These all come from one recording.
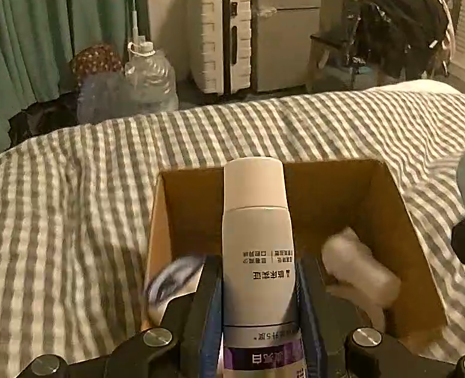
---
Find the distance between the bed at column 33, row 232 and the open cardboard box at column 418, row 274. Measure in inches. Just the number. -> 13.9
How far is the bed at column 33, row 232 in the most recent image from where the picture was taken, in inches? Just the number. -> 12.9
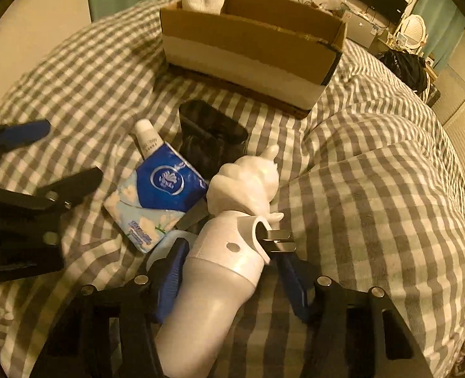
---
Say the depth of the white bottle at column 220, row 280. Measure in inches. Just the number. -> 3.2
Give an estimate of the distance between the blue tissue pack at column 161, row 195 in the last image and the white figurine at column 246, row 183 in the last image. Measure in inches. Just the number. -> 2.4
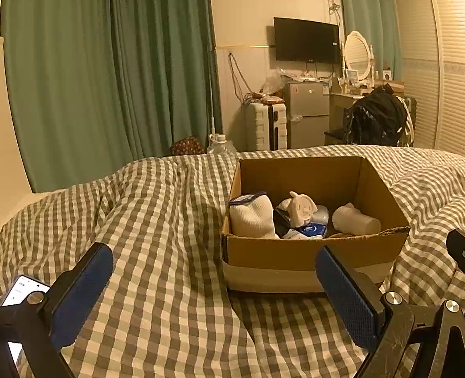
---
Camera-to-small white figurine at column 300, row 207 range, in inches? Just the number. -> 14.1
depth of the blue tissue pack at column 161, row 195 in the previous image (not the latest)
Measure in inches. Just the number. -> 5.2
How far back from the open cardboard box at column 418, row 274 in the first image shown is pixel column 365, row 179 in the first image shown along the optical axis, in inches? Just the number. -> 3.6
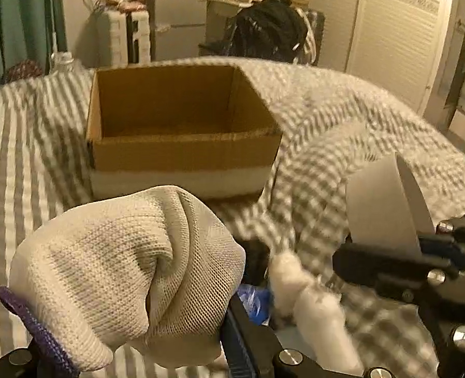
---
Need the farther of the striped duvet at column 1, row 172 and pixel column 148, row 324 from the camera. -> striped duvet at column 1, row 172
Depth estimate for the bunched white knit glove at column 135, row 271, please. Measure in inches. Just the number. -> 3.5
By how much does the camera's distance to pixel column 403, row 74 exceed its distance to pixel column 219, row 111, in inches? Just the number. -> 68.7
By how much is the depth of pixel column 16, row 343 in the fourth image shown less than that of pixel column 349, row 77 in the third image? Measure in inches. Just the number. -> 78.6
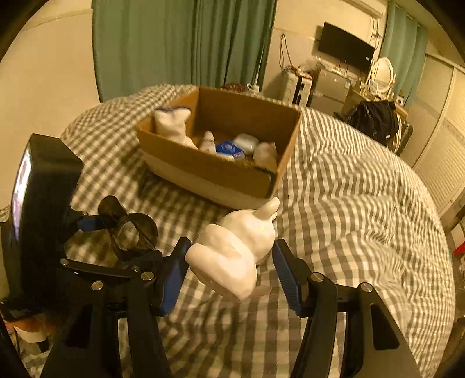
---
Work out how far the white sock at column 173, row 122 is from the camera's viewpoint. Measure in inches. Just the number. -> 10.0
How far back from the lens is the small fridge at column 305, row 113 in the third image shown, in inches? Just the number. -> 78.5
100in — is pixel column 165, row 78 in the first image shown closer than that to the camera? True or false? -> true
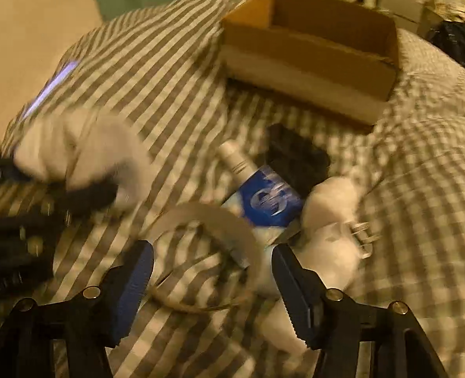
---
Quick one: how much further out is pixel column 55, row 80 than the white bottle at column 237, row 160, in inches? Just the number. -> 2.1
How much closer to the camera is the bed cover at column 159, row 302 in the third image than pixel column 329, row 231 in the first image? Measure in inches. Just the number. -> 7.5
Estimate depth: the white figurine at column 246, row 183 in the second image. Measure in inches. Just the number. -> 5.0
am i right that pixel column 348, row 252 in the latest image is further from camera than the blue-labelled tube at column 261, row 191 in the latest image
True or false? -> false
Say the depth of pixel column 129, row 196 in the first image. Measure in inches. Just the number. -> 16.8
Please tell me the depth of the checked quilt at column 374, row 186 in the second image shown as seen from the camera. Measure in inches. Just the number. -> 4.1
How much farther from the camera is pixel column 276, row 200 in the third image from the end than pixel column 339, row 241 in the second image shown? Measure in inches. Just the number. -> 13.2
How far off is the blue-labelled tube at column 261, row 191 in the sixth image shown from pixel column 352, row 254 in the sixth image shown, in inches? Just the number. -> 3.6
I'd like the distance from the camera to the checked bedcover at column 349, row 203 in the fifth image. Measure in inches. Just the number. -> 9.2
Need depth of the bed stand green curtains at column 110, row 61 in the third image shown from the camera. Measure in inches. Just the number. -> 70.5
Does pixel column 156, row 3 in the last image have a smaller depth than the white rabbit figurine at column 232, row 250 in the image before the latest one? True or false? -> false
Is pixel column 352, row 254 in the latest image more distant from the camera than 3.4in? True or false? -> true
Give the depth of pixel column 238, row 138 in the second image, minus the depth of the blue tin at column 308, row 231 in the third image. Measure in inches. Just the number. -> -8.2
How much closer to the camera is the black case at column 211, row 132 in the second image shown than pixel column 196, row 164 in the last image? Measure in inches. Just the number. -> 3.1
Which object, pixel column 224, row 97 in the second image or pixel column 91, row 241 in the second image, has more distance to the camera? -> pixel column 224, row 97 in the second image
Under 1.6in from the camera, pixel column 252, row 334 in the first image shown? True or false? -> false
